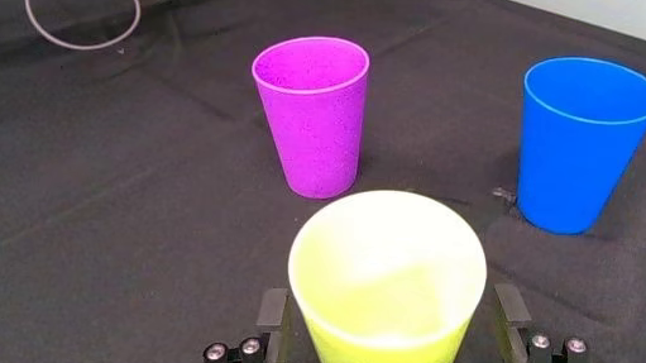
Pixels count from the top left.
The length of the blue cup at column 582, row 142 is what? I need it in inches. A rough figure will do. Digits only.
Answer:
4
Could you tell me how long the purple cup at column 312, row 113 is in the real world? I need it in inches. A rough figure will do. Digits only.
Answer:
4
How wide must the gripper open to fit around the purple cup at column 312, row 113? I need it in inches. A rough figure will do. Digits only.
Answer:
2
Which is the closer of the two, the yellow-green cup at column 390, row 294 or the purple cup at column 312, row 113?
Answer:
yellow-green cup
